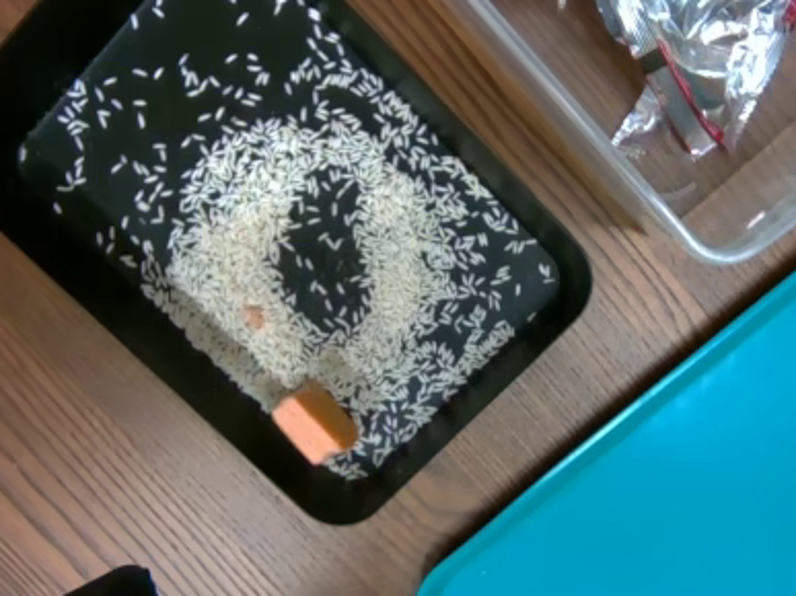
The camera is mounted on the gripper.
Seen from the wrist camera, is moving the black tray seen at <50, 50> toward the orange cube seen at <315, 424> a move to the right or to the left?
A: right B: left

A

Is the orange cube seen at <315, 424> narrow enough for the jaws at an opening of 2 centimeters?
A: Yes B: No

B

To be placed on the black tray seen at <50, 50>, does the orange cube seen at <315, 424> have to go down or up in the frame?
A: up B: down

A

